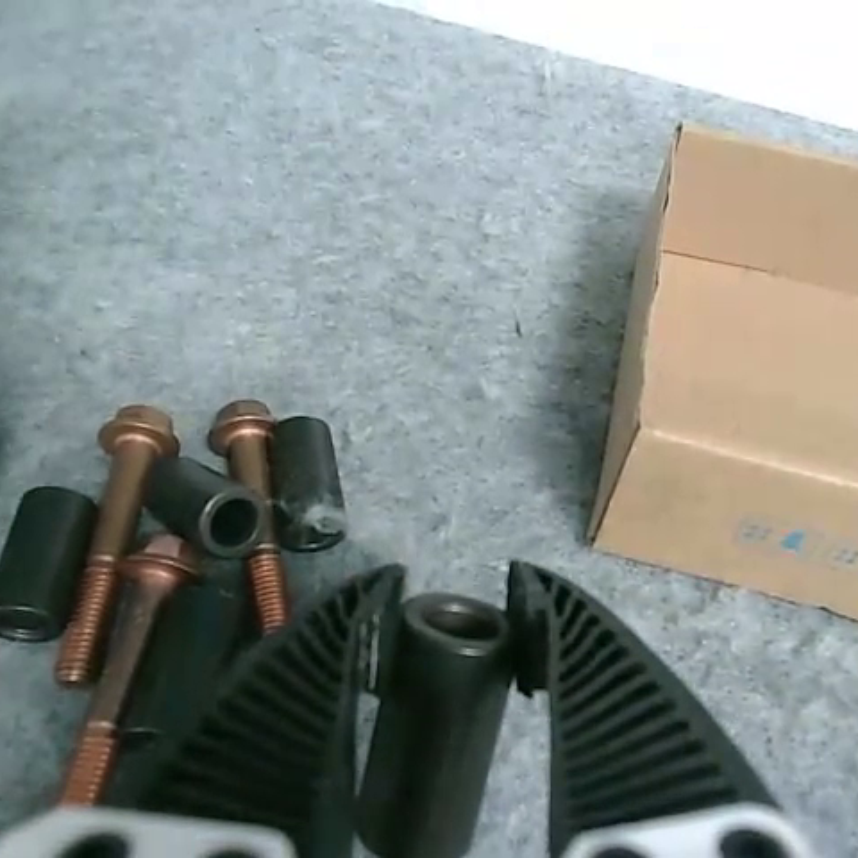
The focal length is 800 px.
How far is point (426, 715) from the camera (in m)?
0.12
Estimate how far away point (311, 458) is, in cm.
22.1
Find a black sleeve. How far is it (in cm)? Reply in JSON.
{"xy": [431, 733], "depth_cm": 12.0}
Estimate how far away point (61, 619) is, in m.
0.19
